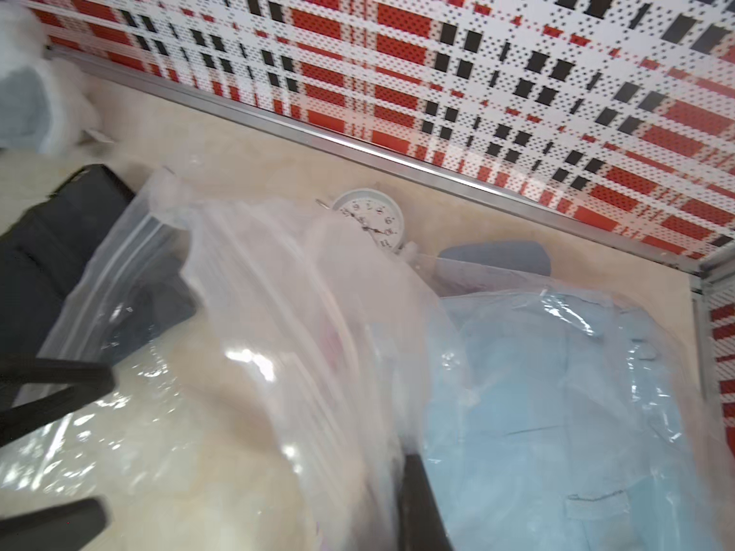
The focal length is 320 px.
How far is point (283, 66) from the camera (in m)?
0.480
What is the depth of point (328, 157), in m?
0.525
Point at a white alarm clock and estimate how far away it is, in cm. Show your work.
Location: (364, 205)
Endpoints: (346, 192), (403, 236)
Size in pixels = √((403 - 346)² + (236 - 192)²) = 72 px
True size ≈ 9.6 cm
Distance from the camera = focal length × true size / size in pixels = 320 × 9.6 / 72 = 42.7 cm
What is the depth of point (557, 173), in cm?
49.0
